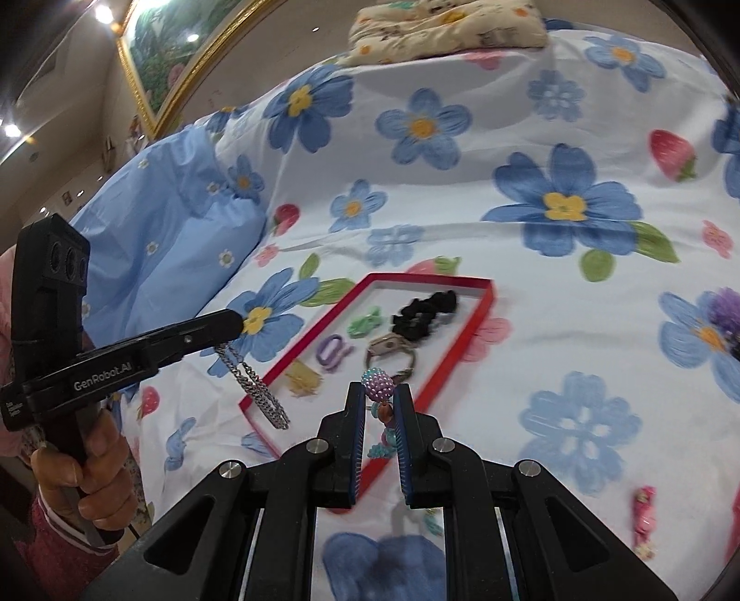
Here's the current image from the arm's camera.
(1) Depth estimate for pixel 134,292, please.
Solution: 0.597 m.
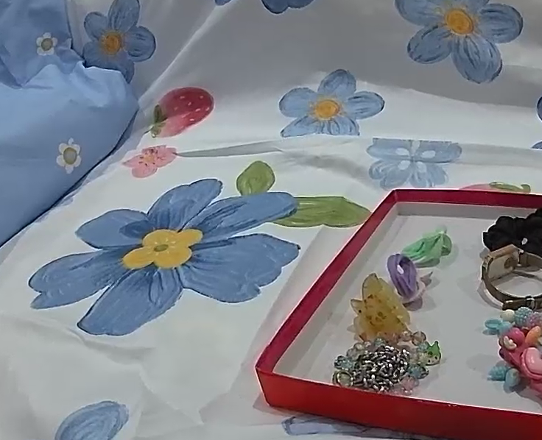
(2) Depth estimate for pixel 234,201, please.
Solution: 0.520 m.
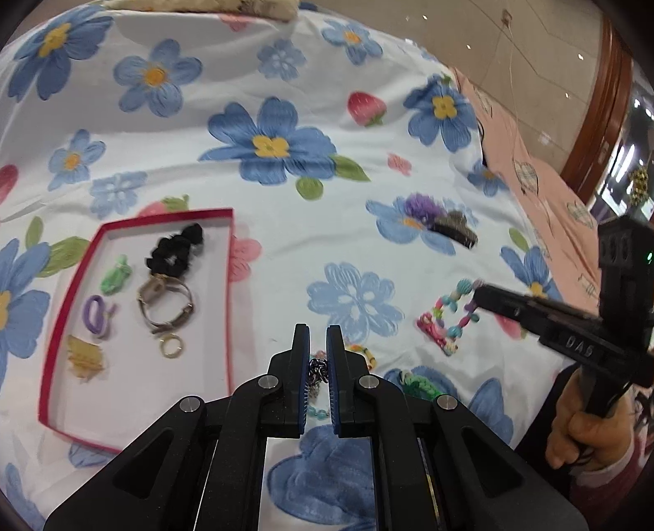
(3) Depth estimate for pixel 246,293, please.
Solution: 0.261 m.
